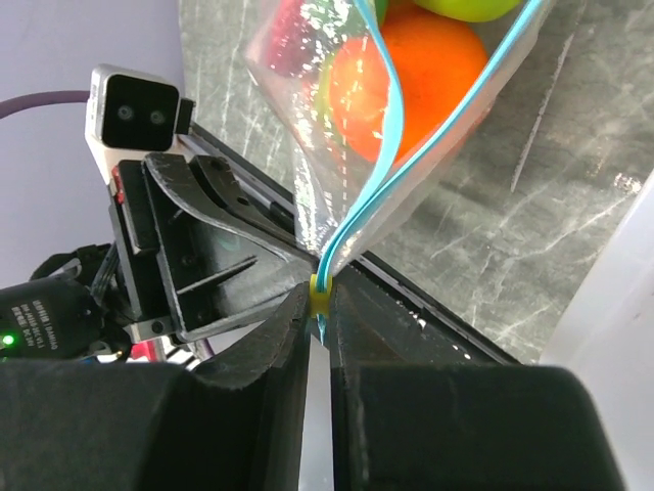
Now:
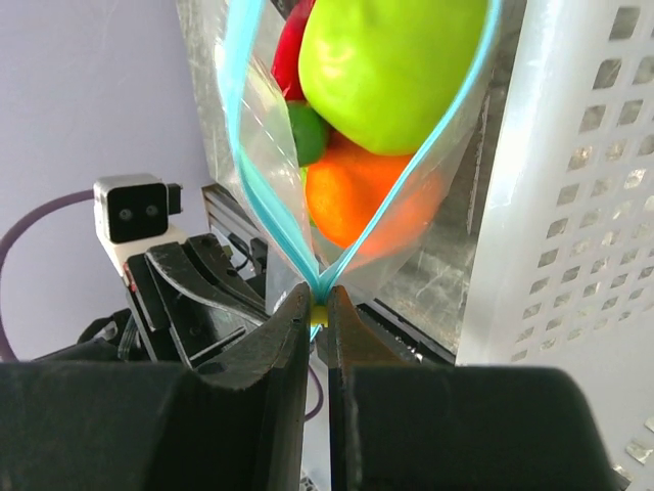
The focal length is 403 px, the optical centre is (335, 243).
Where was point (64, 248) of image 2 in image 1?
[10, 175]
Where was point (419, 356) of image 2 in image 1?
[422, 322]
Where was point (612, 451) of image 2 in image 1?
on the gripper
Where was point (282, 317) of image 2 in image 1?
on the gripper
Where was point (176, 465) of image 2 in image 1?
on the gripper
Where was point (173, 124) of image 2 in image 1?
[150, 49]
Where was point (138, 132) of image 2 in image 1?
[109, 51]
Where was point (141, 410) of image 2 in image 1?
on the gripper
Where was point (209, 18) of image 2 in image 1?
out of view
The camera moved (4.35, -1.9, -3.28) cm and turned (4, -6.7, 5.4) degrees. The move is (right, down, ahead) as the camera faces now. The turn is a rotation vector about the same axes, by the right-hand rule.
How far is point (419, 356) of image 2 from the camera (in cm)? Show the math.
Match in image 1: (422, 322)
Lens distortion: small
With the camera's turn undone = (422, 322) rotated by (-4, 6.7, -5.4) degrees = (484, 344)
Disparity in x = 484 - 419 = 65 px
Pixels from centre = 484 - 335 = 149 px
Depth = (focal length * move right - pixels from centre * move ahead) / disparity = (403 * 4.35 - 149 * (-3.28)) / 65 = (1753.05 - (-488.72)) / 65 = 2241.77 / 65 = 34.5 cm
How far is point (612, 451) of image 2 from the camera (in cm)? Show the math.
Match in image 1: it moves with the camera, so can't triangulate
Estimated depth: about 2.9 cm
